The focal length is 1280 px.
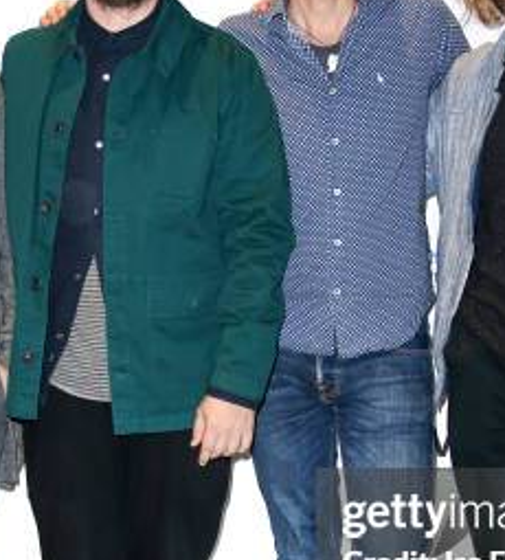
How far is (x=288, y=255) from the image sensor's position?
7.78 ft

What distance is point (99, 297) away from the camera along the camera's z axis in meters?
2.34

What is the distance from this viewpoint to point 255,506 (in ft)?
9.71

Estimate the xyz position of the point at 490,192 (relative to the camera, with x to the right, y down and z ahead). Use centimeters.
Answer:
(45, -16, 240)

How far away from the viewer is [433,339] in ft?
8.39

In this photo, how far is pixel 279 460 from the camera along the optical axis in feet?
8.18

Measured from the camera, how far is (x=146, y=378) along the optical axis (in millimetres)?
2312

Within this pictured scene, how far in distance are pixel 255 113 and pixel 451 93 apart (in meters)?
0.40

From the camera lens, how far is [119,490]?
2442 mm

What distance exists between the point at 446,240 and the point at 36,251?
0.79 m

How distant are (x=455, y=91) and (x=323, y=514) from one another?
875mm

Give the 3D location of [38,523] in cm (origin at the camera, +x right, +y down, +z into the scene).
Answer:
(-41, 47, 245)

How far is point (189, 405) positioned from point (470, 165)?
69 centimetres

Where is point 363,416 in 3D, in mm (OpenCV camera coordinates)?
(212, 260, 2431)

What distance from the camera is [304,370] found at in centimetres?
245

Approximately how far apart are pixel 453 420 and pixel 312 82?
2.34 ft

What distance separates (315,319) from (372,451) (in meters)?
0.28

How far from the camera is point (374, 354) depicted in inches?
95.4
